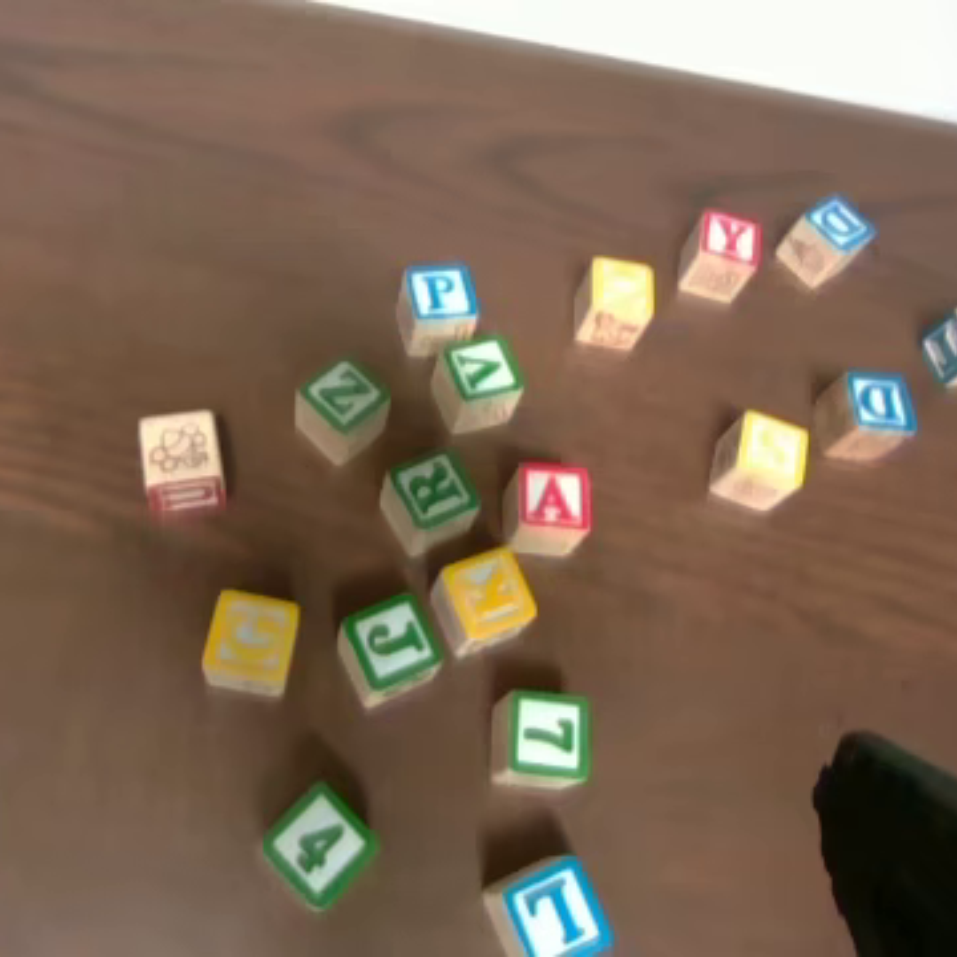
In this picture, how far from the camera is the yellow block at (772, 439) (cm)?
Approximately 38.2 cm.
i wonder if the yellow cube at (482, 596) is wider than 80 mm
No.
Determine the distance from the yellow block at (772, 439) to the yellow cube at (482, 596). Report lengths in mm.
Roughly 154 mm.
